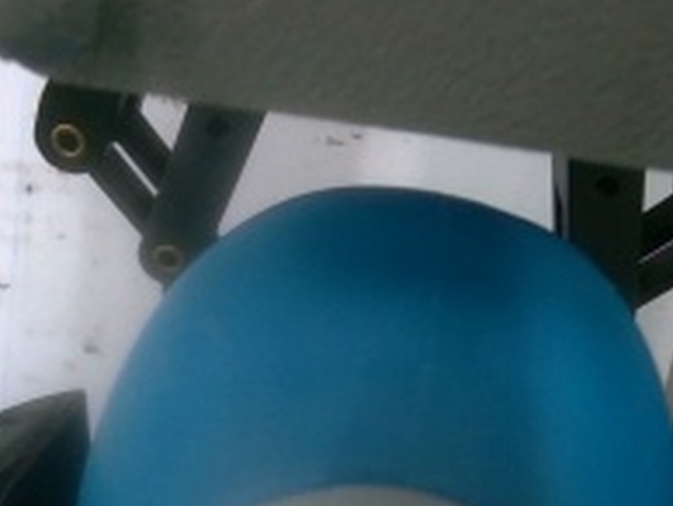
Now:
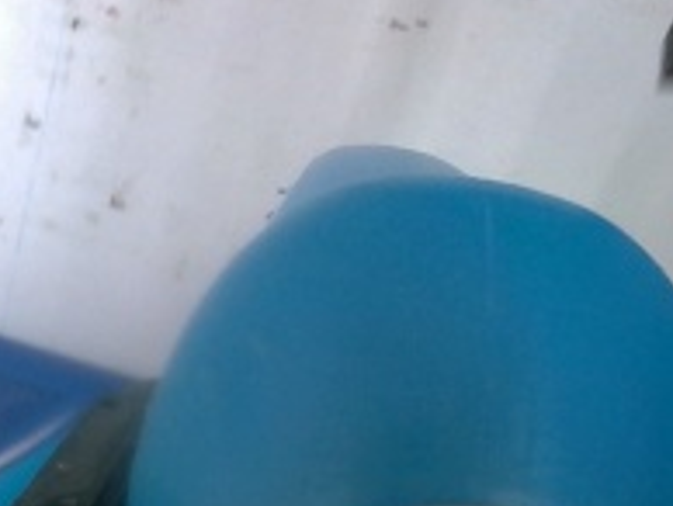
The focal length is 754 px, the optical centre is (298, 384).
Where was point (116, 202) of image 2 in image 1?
[90, 348]
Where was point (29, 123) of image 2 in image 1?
out of view
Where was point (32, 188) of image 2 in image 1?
[10, 346]
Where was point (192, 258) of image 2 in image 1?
hidden
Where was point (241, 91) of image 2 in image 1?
hidden
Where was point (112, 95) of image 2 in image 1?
[72, 248]
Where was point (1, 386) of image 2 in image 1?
out of view
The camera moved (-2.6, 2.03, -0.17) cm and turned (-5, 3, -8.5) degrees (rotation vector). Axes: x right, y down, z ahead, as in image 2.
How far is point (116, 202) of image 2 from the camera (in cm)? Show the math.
Same point in image 1: (90, 348)
Lens distortion: small
Without the rotation = (90, 348) rotated by (5, -3, 8.5) degrees = (57, 246)
Parallax in x = 57 - 116 = -59 px
Pixels from centre = 57 - 298 = -241 px
Depth = (focal length × move right - pixels from centre × move ahead) / parallax = (754 × (-2.6) - (-241) × (-0.17)) / (-59) = (-1960.4 - 40.97) / (-59) = -2001.37 / (-59) = 33.9 cm
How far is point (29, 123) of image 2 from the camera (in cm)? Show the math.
Same point in image 1: out of view, so can't triangulate
Estimated depth ≈ 33.7 cm
